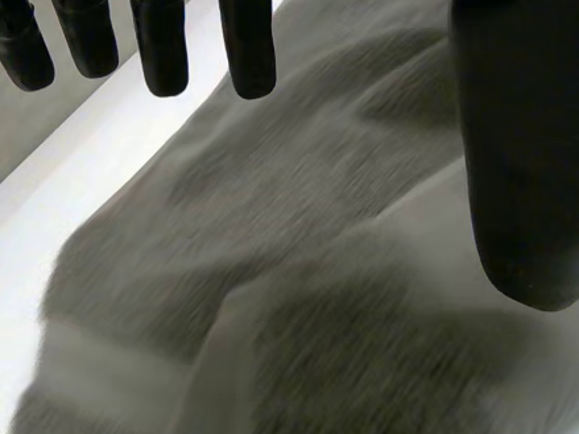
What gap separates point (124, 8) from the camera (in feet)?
2.639

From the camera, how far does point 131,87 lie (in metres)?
0.646

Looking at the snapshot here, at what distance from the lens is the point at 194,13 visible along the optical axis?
0.790 metres

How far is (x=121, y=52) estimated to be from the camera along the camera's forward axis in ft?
2.626

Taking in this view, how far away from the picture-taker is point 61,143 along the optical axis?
632mm

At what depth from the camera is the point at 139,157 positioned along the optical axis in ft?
1.423

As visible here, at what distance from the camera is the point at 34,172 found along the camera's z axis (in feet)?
1.930

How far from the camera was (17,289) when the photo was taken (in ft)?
1.196

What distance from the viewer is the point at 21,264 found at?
396mm

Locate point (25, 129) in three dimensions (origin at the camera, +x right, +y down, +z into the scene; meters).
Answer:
(-0.361, -0.120, 0.683)
